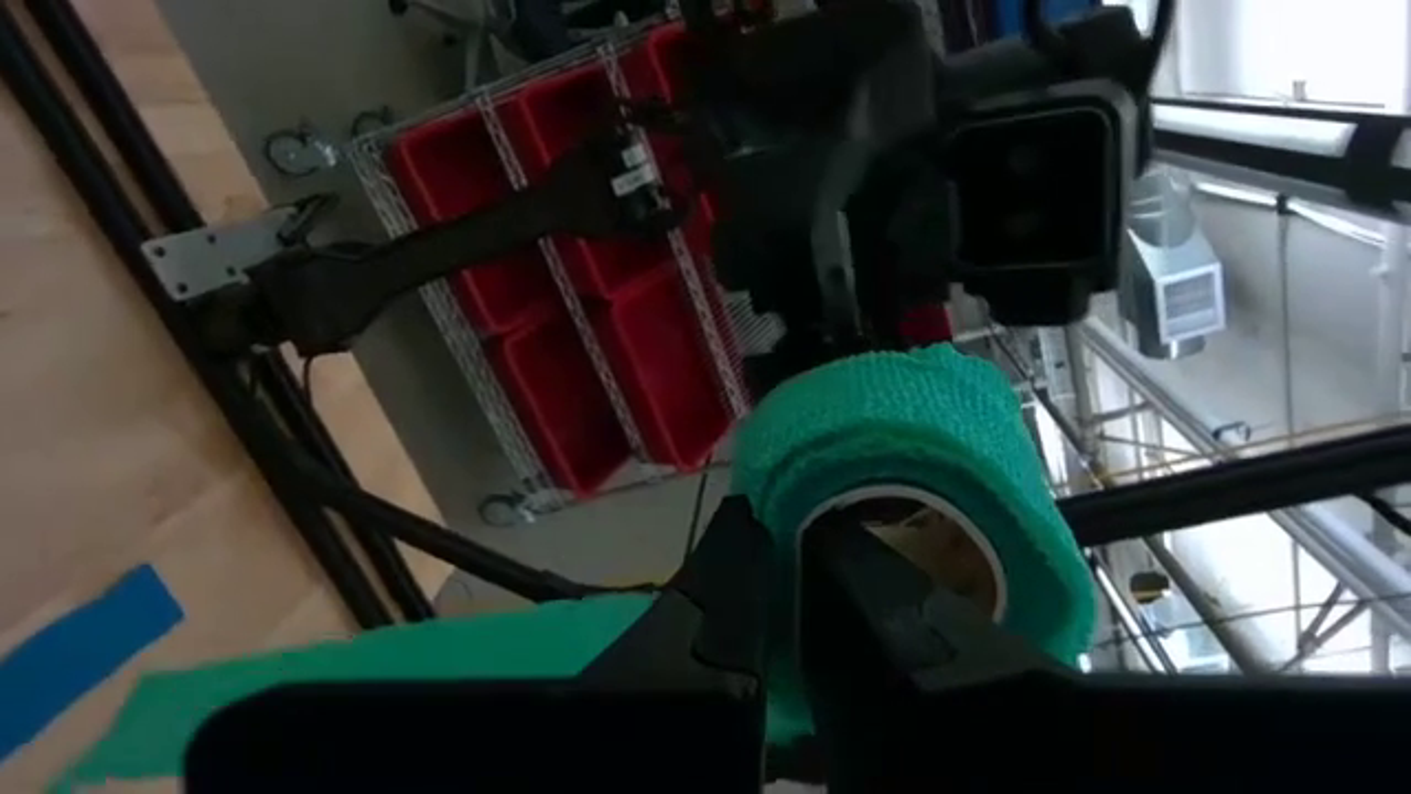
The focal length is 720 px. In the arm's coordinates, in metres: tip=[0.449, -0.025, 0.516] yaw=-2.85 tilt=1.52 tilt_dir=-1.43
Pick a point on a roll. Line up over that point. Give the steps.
Roll: at (905, 451)
Where the gripper would land: (776, 527)
Error right in the picture ≈ -0.012 m, after correcting for the viewing angle (in raw pixels, the point is right of the landing spot)
Error up in the picture ≈ -0.007 m, after correcting for the viewing angle (in raw pixels, the point is above the landing spot)
Picture right, in the arm's axes = (cos(yaw), sin(yaw)) = (cos(-2.85), sin(-2.85)) = (-0.958, -0.287)
Picture up, in the arm's axes = (-sin(yaw), cos(yaw)) = (0.287, -0.958)
Move = error right · picture right + error up · picture up = -0.012 · (-0.958, -0.287) + (-0.007) · (0.287, -0.958) = (0.009, 0.010) m
Target = tip + move = (0.449, -0.025) + (0.009, 0.010) = (0.458, -0.015) m
Distance to move = √(0.009² + 0.010²) = 0.013 m
Lined up before the move (within 0.02 m)? 0.013 < 0.02, so yes
